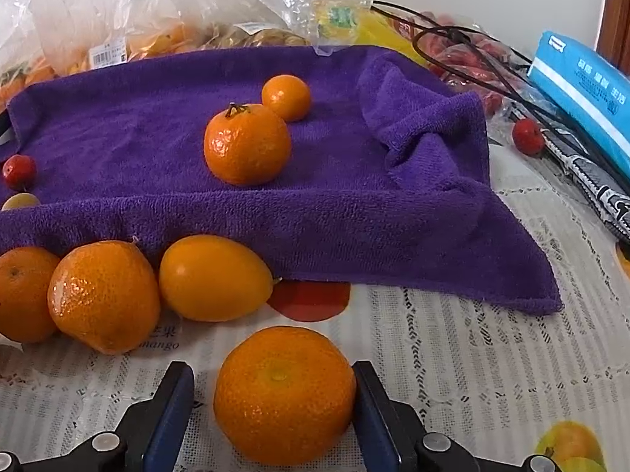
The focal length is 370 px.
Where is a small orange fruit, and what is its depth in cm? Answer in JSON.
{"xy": [286, 384], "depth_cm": 9.5}
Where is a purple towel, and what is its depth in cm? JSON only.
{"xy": [381, 196], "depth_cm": 12.7}
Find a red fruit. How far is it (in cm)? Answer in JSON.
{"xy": [529, 141], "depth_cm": 20.8}
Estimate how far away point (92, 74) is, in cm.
27.2
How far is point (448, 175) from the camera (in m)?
0.133
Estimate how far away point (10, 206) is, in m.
0.164
